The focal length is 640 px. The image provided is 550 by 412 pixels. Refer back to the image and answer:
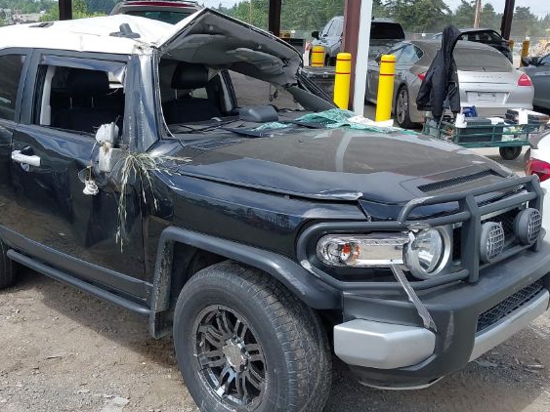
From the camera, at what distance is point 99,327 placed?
4.24 meters

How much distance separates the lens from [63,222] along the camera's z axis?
372 cm

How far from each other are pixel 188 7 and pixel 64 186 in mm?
7713

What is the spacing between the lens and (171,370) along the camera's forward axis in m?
3.72

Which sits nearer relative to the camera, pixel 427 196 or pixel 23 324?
pixel 427 196

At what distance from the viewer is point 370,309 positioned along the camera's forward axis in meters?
2.62

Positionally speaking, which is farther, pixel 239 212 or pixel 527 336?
pixel 527 336

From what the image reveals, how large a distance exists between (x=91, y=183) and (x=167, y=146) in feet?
1.63

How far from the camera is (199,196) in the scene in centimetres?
298

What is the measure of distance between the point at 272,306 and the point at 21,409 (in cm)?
156

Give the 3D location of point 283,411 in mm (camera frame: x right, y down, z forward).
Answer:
(37, 888, 2759)

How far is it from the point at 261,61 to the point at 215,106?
458mm

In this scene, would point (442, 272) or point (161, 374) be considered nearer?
point (442, 272)

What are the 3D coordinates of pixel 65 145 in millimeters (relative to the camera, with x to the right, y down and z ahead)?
(-1205, -346, 3649)

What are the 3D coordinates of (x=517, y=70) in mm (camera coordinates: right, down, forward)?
(3794, -2121, 10076)

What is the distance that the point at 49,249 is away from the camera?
12.8 ft

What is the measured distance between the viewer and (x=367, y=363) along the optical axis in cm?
259

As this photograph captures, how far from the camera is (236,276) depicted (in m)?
2.87

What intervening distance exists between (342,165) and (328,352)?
0.88m

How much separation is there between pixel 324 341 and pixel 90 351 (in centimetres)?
178

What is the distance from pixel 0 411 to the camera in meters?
3.28
